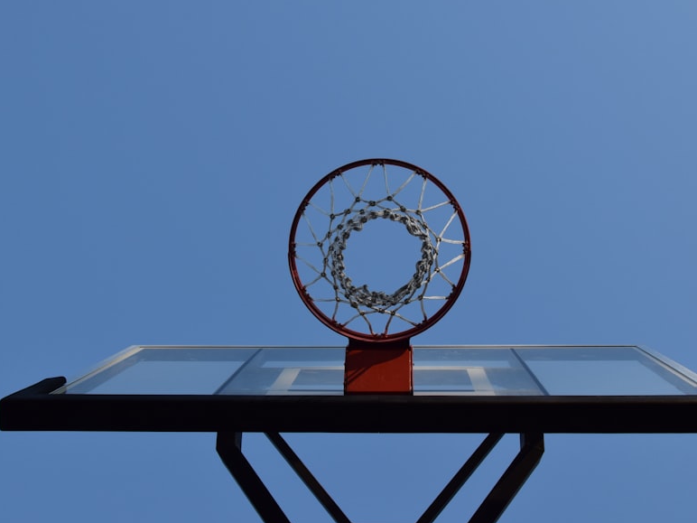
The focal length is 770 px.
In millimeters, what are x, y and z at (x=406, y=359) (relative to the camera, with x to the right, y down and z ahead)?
(365, 616, 4837)

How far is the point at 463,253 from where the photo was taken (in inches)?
192

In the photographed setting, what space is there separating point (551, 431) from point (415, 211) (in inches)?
62.7

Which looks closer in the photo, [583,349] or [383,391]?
[383,391]

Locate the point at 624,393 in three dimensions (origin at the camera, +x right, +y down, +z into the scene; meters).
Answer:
(1.71, 0.82, 4.75)

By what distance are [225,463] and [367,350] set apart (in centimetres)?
128

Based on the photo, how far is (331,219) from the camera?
5.16 meters

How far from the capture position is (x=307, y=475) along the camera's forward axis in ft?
20.1

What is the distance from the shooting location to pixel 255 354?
20.9 ft

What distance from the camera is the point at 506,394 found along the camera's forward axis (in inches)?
188

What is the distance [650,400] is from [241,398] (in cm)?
242

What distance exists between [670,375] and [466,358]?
4.95 ft

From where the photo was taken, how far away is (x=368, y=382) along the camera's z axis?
4.79m

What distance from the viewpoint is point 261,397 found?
4706mm

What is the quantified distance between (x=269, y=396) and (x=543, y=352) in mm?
2575

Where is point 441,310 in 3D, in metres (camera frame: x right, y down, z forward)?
(0.58, 0.31, 4.86)

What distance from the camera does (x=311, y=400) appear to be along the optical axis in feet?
15.3

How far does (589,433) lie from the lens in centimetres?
450

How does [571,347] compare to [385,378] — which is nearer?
[385,378]

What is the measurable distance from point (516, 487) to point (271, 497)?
1629 mm

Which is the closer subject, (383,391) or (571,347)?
(383,391)
